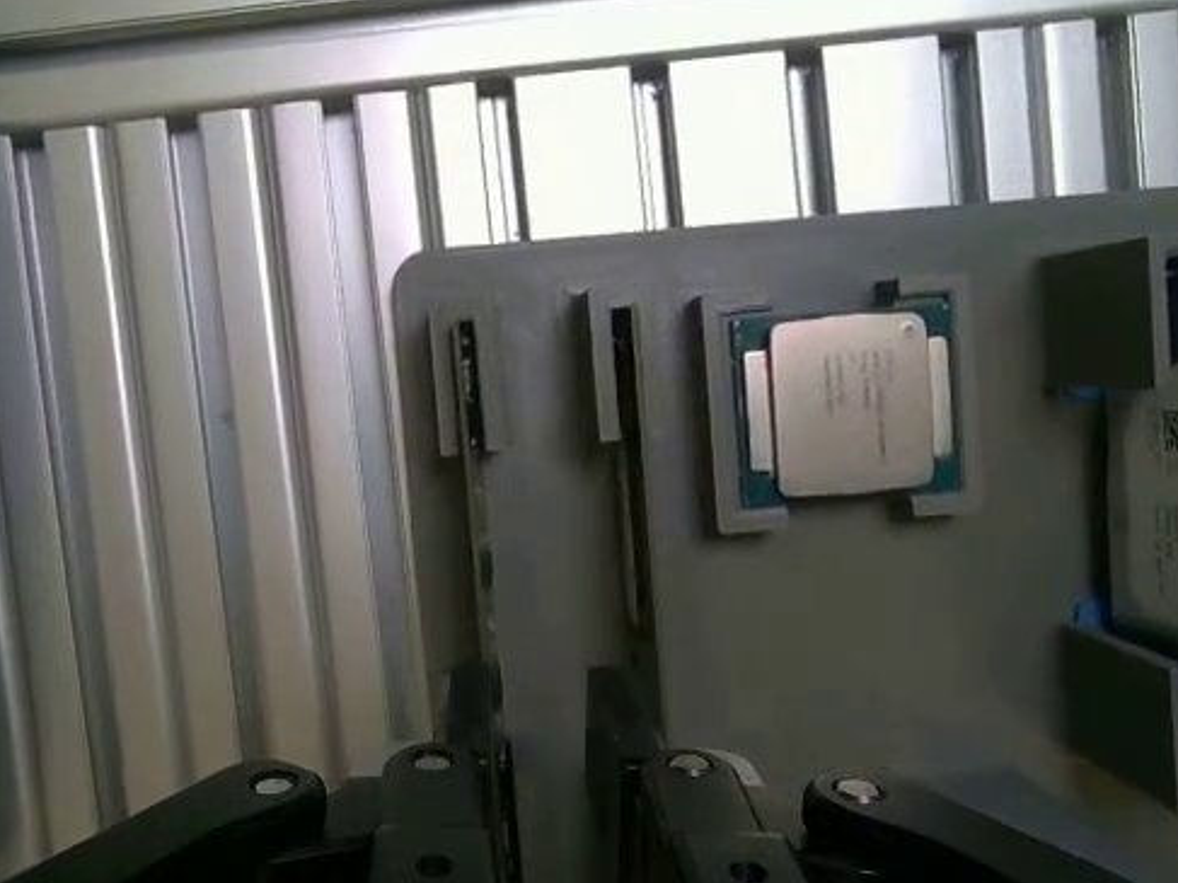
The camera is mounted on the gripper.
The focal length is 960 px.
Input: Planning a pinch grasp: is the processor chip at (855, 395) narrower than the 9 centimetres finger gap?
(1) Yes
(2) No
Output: 1
